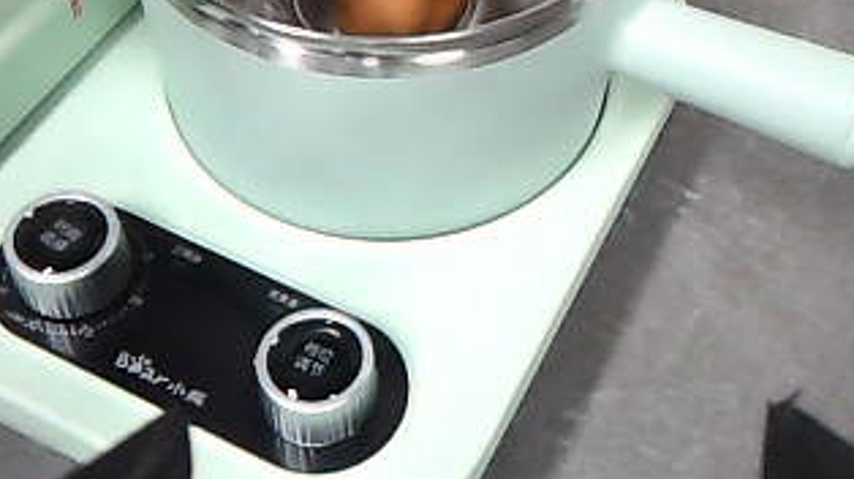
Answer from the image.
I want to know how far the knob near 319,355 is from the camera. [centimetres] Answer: 33.8 cm
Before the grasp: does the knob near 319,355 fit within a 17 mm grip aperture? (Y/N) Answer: N
